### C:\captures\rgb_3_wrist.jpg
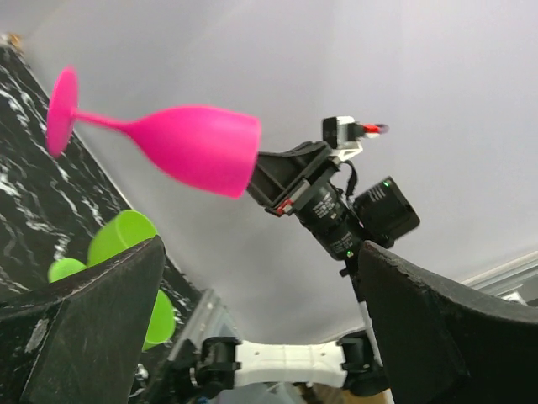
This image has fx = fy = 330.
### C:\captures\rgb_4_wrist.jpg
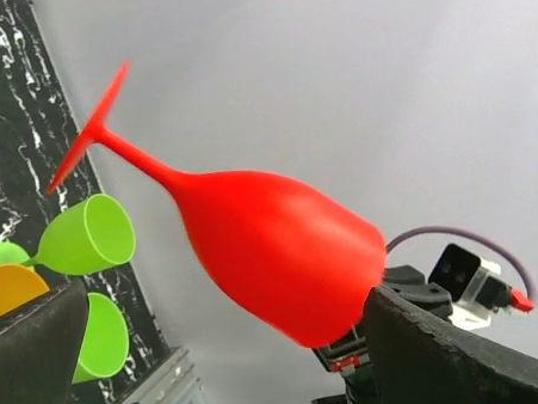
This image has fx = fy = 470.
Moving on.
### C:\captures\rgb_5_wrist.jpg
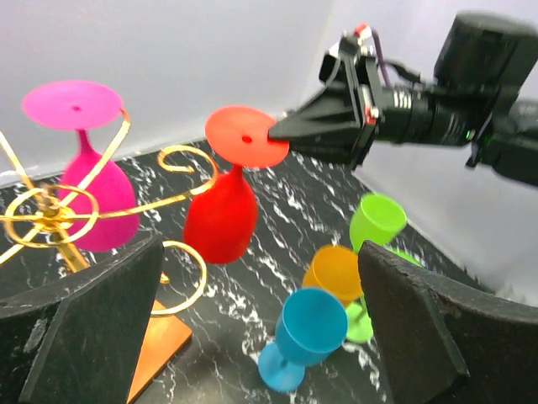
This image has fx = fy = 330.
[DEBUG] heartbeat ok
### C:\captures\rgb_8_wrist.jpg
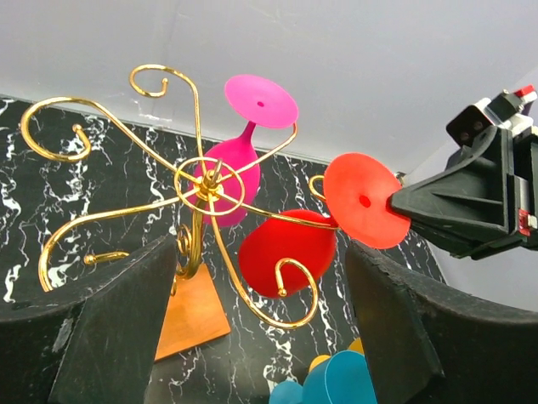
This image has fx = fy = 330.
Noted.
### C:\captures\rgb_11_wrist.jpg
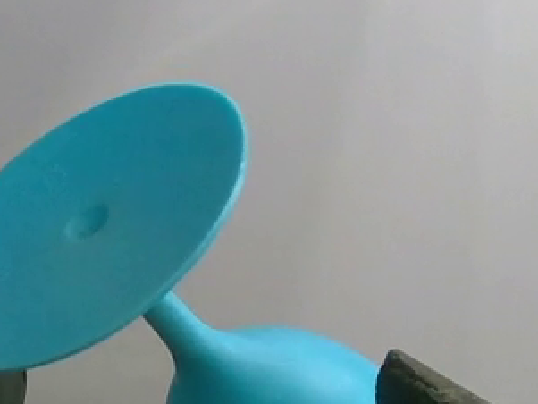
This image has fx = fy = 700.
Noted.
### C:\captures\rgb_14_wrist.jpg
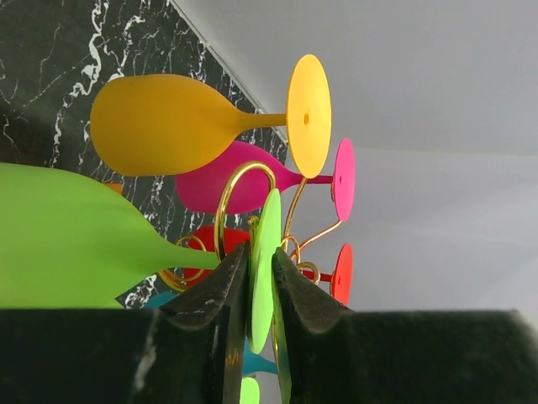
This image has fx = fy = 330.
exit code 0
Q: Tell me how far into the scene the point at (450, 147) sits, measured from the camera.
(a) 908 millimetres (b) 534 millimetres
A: (a)
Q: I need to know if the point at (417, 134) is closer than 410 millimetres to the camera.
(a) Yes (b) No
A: (b)
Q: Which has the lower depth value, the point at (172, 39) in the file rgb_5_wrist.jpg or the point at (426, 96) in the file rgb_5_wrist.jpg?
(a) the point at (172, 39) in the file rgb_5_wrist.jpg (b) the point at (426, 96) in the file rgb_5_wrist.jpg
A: (b)
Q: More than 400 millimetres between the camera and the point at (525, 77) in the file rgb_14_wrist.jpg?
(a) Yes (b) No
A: (a)
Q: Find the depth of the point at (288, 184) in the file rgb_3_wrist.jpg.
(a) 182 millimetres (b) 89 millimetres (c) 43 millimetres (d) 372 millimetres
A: (d)
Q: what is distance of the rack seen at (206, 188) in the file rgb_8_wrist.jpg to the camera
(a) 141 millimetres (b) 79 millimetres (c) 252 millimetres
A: (c)
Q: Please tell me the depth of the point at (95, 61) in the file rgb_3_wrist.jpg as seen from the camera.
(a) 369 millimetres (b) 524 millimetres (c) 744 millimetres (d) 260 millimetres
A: (c)
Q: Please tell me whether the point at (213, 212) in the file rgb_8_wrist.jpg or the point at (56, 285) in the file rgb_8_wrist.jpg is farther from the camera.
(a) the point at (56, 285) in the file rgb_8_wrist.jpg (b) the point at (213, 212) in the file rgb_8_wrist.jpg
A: (a)
